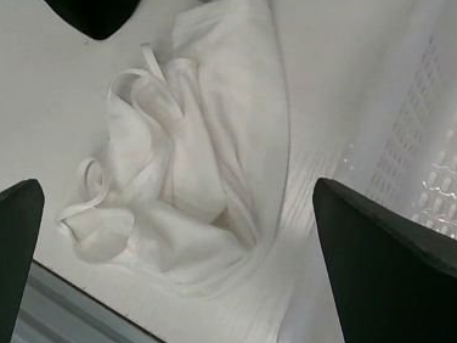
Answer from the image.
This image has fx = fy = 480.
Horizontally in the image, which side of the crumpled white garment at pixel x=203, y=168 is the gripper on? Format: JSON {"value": "left"}
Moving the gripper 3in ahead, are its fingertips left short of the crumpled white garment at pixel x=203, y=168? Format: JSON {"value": true}
